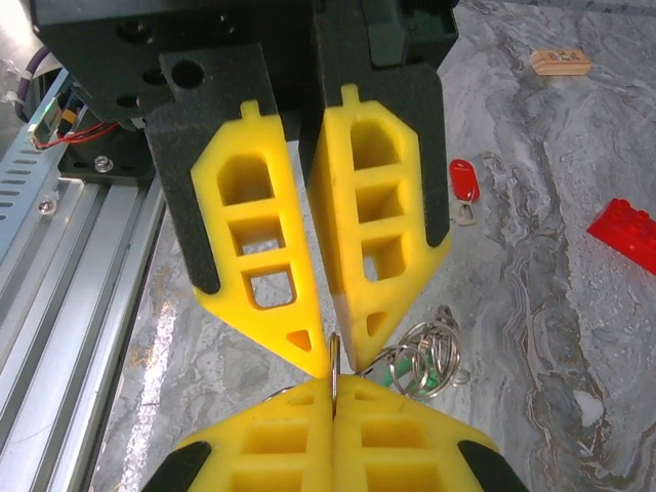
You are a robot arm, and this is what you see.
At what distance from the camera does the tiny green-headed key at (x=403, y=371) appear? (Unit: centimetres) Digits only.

24.5

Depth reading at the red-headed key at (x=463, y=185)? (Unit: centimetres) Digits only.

34.3

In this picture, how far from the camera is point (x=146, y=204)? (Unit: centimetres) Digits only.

30.6

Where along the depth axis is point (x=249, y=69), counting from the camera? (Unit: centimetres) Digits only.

8.1

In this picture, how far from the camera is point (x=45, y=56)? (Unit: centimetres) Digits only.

37.1

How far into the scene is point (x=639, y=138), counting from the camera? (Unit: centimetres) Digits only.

40.6

